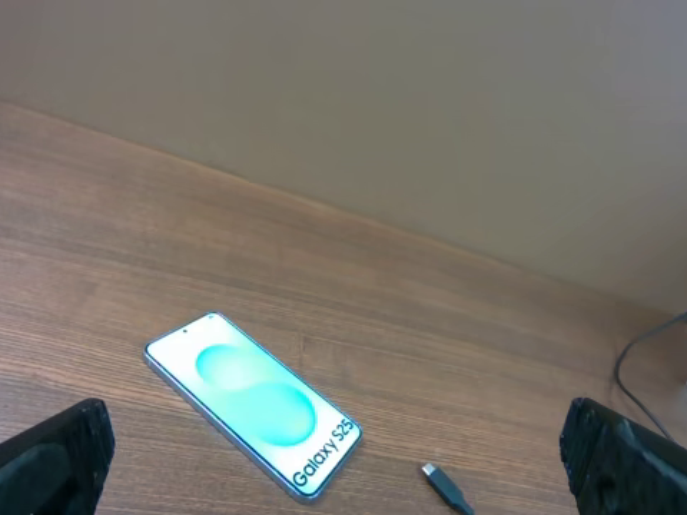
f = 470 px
Prompt: Determine the length of the phone at pixel (281,422). No need to be exact.
Response: 6 inches

Prompt: I'd like the distance from the camera to the phone at pixel (281,422). No need to be exact.
Response: 12 inches

